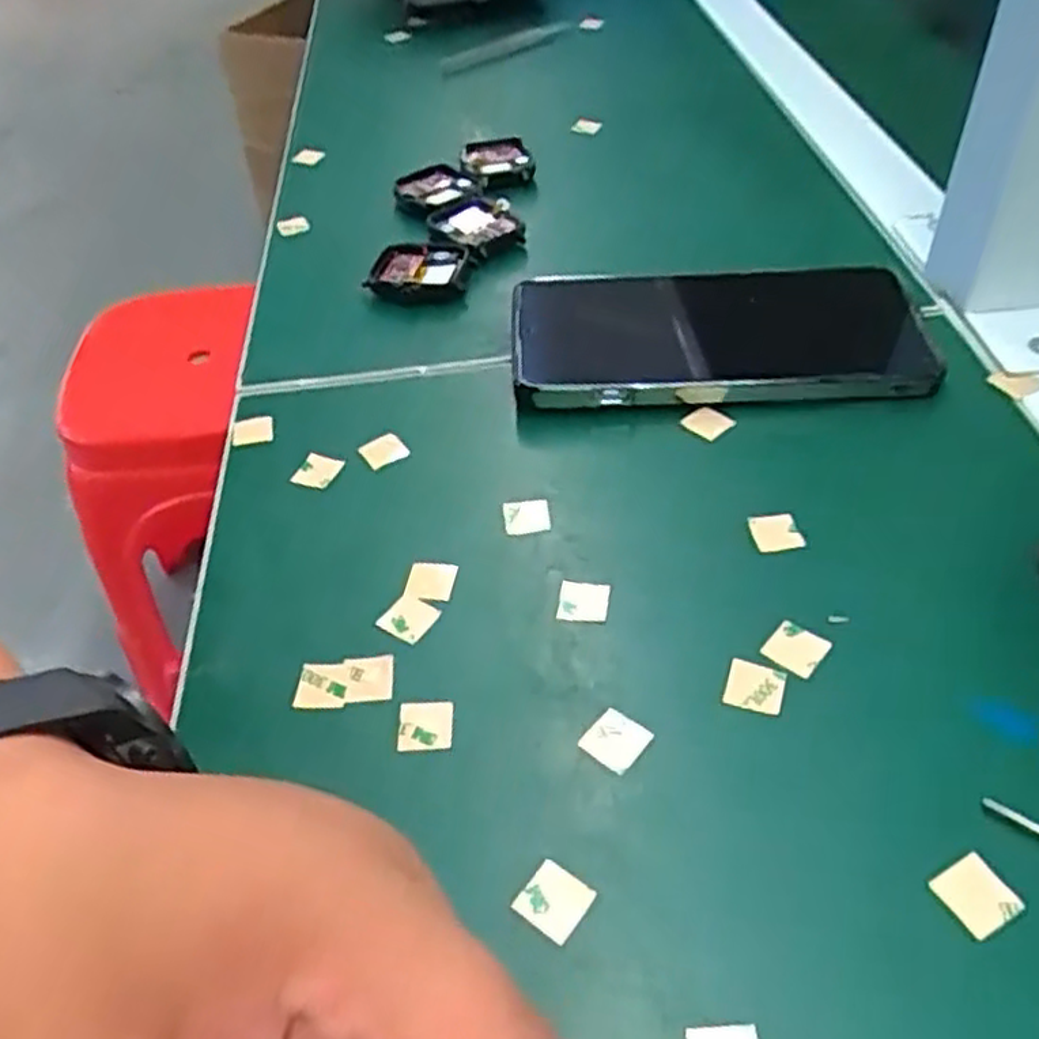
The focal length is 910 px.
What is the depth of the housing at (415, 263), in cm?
42.7
